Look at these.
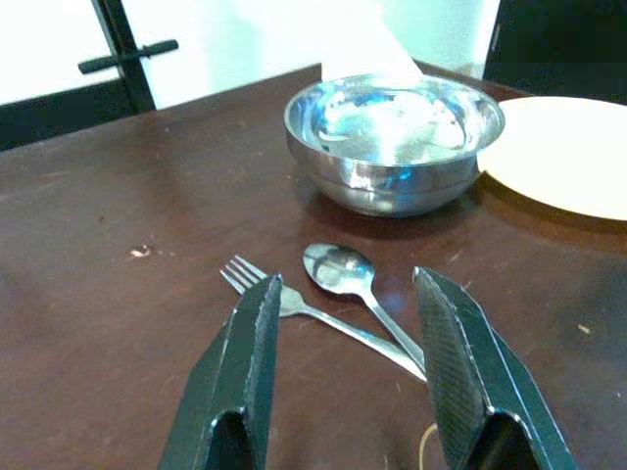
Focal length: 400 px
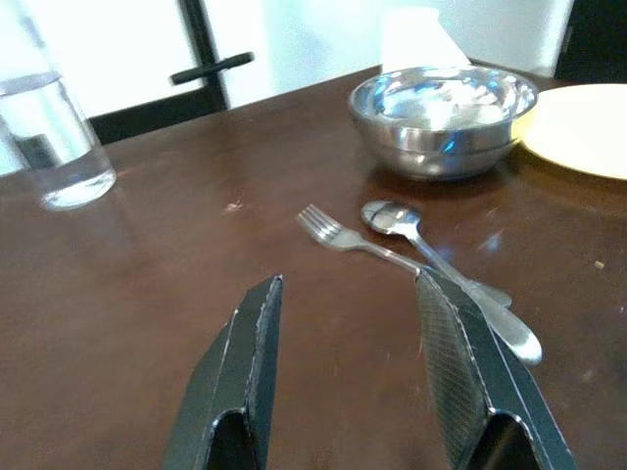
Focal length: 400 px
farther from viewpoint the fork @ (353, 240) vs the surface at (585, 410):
fork @ (353, 240)
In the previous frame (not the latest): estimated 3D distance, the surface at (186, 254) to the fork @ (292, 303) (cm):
10.1
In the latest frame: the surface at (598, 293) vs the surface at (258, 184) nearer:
surface at (598, 293)
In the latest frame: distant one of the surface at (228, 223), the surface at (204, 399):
surface at (228, 223)
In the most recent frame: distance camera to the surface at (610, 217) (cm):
30.9
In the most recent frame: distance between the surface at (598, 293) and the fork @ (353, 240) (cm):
17.0
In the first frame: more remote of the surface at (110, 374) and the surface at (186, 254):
surface at (186, 254)
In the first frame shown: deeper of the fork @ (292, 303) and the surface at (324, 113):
surface at (324, 113)
